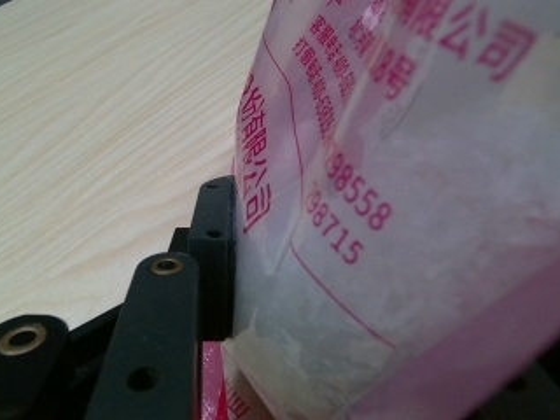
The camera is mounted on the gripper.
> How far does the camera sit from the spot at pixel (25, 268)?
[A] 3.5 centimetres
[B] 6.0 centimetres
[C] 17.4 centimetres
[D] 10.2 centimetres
C
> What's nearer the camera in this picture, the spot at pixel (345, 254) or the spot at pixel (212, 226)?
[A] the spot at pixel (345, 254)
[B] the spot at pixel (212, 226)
A
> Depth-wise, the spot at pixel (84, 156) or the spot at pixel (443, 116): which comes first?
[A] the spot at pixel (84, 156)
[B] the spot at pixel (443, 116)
B
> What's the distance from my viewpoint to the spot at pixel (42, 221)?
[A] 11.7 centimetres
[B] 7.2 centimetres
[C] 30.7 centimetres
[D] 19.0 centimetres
D
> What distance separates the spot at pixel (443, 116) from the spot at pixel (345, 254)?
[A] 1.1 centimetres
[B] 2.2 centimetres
B
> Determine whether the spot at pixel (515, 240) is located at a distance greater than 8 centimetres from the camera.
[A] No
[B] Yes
A
